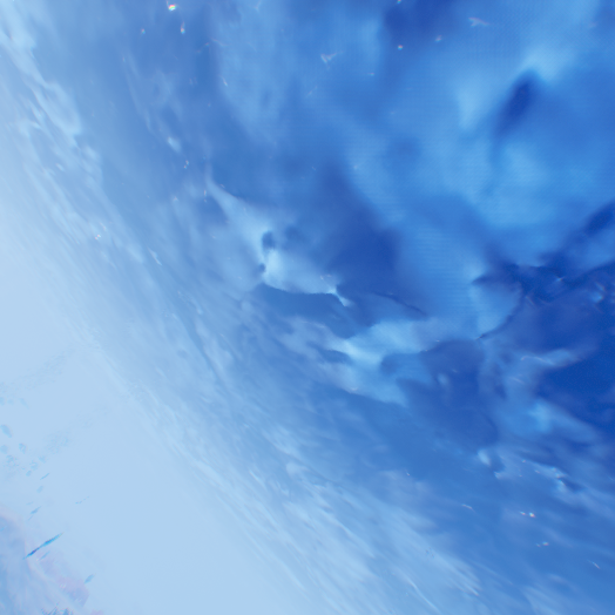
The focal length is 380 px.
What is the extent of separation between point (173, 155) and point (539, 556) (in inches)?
671

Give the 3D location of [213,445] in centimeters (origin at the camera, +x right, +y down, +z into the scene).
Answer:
(-783, 1150, 3076)

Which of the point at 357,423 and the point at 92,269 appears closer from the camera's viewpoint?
the point at 357,423

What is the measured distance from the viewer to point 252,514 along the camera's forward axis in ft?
112

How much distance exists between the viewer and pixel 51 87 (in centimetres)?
1692

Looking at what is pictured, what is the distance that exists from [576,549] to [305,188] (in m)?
11.8

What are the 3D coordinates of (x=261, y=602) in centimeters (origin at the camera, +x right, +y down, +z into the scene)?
(-919, 5852, 7170)

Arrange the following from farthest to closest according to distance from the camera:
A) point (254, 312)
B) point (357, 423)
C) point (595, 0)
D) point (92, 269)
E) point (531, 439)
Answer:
point (92, 269), point (254, 312), point (357, 423), point (531, 439), point (595, 0)

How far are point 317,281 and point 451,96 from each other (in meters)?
5.89

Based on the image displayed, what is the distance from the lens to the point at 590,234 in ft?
19.7

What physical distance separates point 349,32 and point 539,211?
185 inches

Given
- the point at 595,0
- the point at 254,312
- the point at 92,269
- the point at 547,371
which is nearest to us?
the point at 595,0

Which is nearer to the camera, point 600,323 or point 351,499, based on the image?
point 600,323

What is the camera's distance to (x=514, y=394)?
27.7ft

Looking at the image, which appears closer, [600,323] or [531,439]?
[600,323]

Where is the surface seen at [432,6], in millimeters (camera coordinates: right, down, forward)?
(1948, -4665, 6045)

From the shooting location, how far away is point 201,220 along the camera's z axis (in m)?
14.0

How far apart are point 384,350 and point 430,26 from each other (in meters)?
7.29

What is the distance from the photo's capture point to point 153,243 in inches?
708

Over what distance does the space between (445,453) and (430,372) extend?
3095 mm

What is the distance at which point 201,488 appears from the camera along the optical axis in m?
47.2

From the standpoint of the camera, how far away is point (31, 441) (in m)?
67.6

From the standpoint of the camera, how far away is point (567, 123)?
5.58 m
